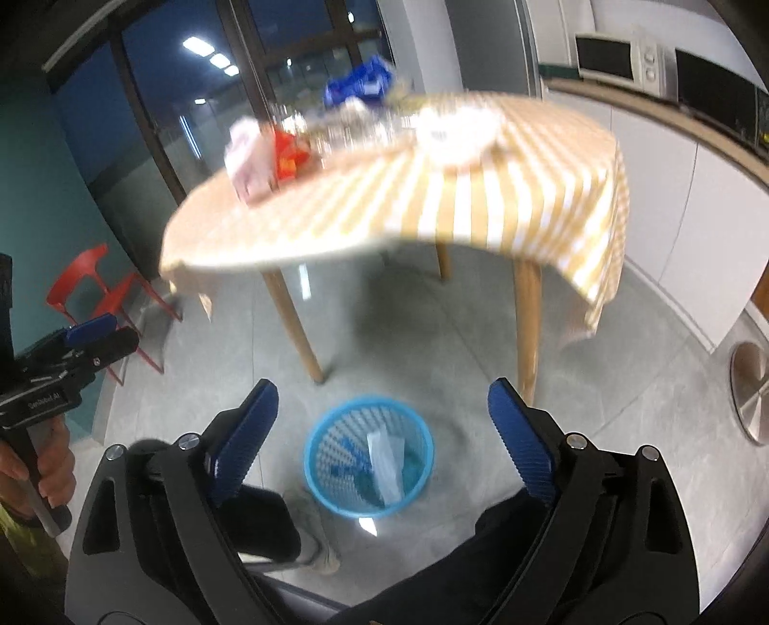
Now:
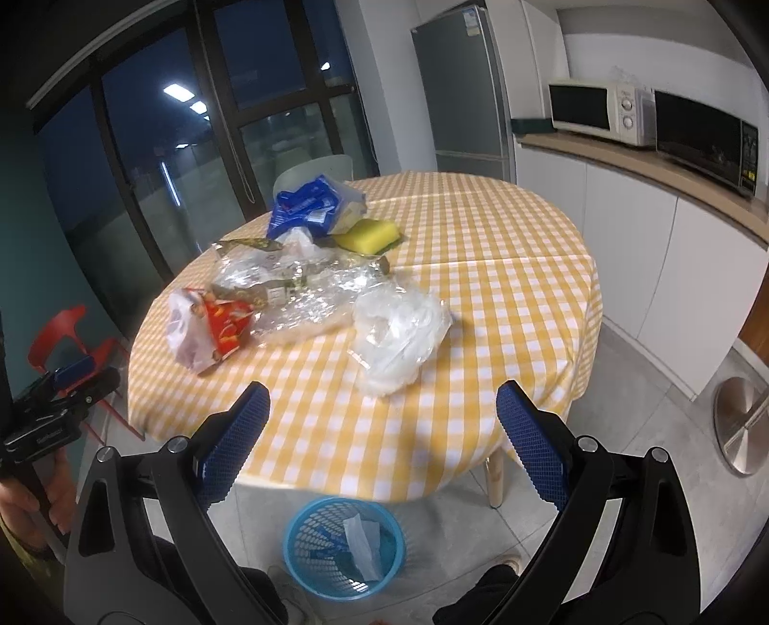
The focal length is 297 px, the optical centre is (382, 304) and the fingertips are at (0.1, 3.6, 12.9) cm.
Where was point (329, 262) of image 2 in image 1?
[383, 118]
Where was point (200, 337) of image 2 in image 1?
[260, 160]
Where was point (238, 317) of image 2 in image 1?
[299, 148]
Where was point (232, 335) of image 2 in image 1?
[292, 162]
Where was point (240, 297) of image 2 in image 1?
[302, 131]
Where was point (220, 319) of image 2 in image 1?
[283, 144]
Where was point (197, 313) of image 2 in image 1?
[264, 134]
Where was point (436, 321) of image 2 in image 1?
[494, 124]
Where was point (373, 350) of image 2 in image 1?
[438, 146]
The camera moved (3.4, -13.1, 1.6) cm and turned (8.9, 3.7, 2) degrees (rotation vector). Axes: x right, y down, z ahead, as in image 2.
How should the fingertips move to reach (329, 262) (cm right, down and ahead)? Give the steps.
Match in image 1: (383, 118)
Lens distortion: too large to triangulate
Depth: about 33.4 cm
Right of the camera: about -6.1 cm
Down from the camera: about -4.8 cm
Offset = (right, down, depth) - fingertips = (-6.1, -4.8, 33.4) - (0.1, 3.6, 12.9) = (-6.2, -8.4, 20.5) cm
Would closing now pinch that exact spot? no
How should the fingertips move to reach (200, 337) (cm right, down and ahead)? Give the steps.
Match in image 1: (260, 160)
Lens distortion: too large to triangulate
Depth: about 24.5 cm
Right of the camera: about -17.6 cm
Down from the camera: about 3.2 cm
Offset = (right, down, depth) - fingertips = (-17.6, 3.2, 24.5) - (0.1, 3.6, 12.9) = (-17.7, -0.4, 11.6) cm
Would closing now pinch that exact spot? no
